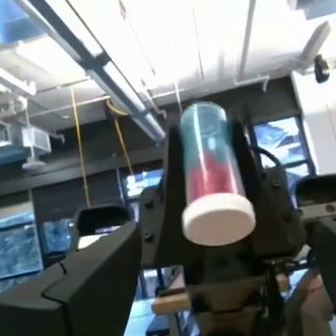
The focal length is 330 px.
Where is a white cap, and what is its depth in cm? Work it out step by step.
Location: (218, 217)
Endpoints: (182, 219), (255, 219)
Span in the image = 255 - 182 = 73 px
Real span: about 2.7 cm
Distance from the camera = focal length * real span / span in the image = 330 * 2.7 / 73 = 12.2 cm
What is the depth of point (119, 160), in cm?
473.3
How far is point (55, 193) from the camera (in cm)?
471.0
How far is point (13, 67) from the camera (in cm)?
332.6
